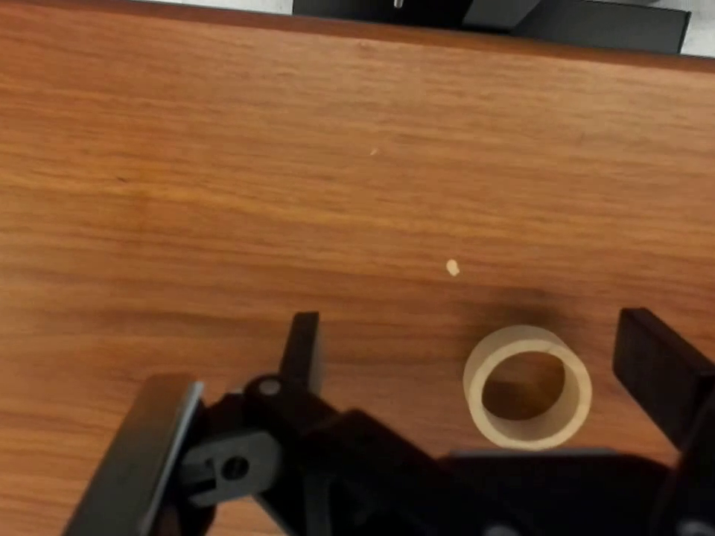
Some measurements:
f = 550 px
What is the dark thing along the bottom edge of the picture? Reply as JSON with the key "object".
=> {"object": "gripper"}
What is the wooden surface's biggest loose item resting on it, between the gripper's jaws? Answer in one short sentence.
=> A pale ring is resting on the wooden surface between the jaws.
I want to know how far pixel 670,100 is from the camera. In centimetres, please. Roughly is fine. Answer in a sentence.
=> The depth is 17 cm.
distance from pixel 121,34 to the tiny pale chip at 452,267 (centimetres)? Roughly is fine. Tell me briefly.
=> Roughly 13 cm in a straight line.
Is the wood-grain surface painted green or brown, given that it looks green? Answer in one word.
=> Brown
